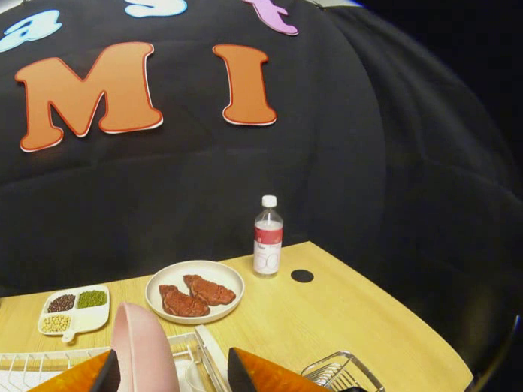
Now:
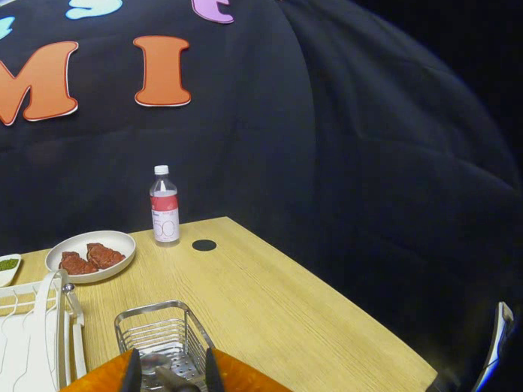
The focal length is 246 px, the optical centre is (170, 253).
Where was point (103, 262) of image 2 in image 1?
[212, 299]
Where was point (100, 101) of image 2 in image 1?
[183, 115]
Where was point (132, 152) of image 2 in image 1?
[221, 173]
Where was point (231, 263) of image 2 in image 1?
[334, 297]
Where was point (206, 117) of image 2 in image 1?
[290, 138]
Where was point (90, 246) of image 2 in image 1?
[189, 279]
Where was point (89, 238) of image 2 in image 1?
[183, 269]
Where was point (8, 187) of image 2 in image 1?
[82, 207]
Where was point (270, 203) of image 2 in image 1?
[345, 225]
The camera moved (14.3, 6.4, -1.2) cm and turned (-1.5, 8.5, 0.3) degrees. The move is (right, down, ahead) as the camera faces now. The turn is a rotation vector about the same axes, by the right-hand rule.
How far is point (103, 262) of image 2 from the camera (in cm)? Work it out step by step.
Same point in image 1: (212, 299)
Lens distortion: too large to triangulate
Depth by eye ≈ 46.8 cm
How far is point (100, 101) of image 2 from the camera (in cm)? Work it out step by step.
Same point in image 1: (183, 115)
Lens distortion: too large to triangulate
Depth by eye ≈ 50.1 cm
